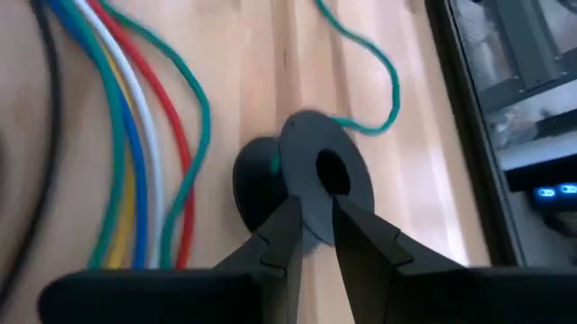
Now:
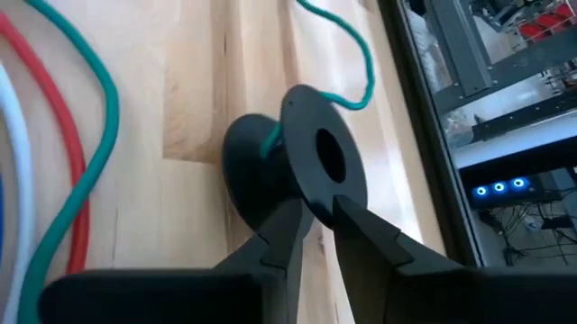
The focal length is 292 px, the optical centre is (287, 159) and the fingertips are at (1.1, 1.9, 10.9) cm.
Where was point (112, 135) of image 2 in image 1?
[207, 140]
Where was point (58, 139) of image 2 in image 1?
[173, 144]
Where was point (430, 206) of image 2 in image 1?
[473, 208]
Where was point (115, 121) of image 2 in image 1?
[209, 129]
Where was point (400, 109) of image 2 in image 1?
[444, 109]
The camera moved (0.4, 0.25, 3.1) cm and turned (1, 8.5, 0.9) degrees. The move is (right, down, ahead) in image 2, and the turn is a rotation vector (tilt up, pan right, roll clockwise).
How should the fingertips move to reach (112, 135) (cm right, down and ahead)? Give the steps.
Same point in image 1: (207, 140)
Lens distortion: small
Without the rotation = (207, 140) rotated by (-1, -8.5, -0.9) degrees = (158, 146)
Disparity in x = 158 - 112 = 46 px
Pixels from centre = 158 - 287 = -129 px
Depth = (focal length * move right - pixels from centre * move ahead) / disparity = (292 * 0.4 - (-129) * 3.1) / 46 = (116.8 - (-399.9)) / 46 = 516.7 / 46 = 11.2 cm
Right of the camera = (x - centre x) * depth / focal length = (112 - 287) * 11.2 / 292 = -6.7 cm
Down from the camera = (y - centre y) * depth / focal length = (135 - 159) * 11.2 / 292 = -0.9 cm
From the fingertips = (right, down, depth) - fingertips = (-6.7, -0.9, 11.2) - (1.1, 1.9, 10.9) = (-7.8, -2.8, 0.3) cm
Would the fingertips close on that exact spot? no
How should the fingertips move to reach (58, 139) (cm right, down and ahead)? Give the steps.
Same point in image 1: (173, 144)
Lens distortion: small
Without the rotation = (173, 144) rotated by (-1, -8.5, -0.9) degrees = (119, 150)
Disparity in x = 119 - 58 = 61 px
Pixels from centre = 119 - 287 = -168 px
Depth = (focal length * move right - pixels from centre * move ahead) / disparity = (292 * 0.4 - (-168) * 3.1) / 61 = (116.8 - (-520.8)) / 61 = 637.6 / 61 = 10.5 cm
Right of the camera: about -8.4 cm
Down from the camera: about -0.7 cm
From the fingertips = (right, down, depth) - fingertips = (-8.4, -0.7, 10.5) - (1.1, 1.9, 10.9) = (-9.5, -2.6, -0.4) cm
Would the fingertips close on that exact spot? no
